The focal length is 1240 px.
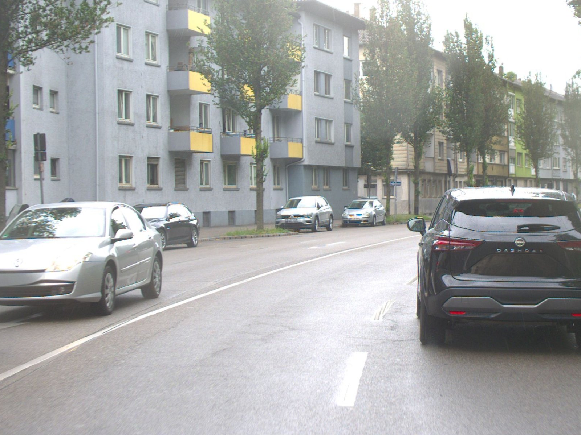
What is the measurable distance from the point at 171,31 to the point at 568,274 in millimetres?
45406

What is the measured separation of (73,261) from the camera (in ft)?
49.5

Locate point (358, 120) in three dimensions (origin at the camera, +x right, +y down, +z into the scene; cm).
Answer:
(422, -601, 7738)

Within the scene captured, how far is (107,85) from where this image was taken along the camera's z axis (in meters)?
50.3

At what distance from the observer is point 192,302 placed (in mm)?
18061

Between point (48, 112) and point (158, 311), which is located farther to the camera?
point (48, 112)

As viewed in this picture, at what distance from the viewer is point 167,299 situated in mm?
18322

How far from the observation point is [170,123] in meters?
55.2

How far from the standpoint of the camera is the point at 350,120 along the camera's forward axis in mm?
75644

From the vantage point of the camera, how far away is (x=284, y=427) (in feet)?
27.0

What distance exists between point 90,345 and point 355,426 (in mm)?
4836

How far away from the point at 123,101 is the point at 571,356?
4052 centimetres

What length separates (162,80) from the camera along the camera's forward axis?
179 ft

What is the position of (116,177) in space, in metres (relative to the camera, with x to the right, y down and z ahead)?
(-7.07, -1.63, 50.34)

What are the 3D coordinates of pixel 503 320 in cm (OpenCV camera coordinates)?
(192, 93, 1124)

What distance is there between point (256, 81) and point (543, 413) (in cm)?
4263

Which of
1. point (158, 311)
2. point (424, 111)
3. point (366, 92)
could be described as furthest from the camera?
point (366, 92)

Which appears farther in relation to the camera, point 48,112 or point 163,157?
point 163,157

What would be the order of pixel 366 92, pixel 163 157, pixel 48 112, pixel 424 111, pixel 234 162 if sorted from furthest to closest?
pixel 366 92 > pixel 424 111 > pixel 234 162 > pixel 163 157 > pixel 48 112

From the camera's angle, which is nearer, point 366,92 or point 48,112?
point 48,112

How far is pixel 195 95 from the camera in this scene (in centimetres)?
5818

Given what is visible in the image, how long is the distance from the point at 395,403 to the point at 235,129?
55818 millimetres

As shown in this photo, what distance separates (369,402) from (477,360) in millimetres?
2171
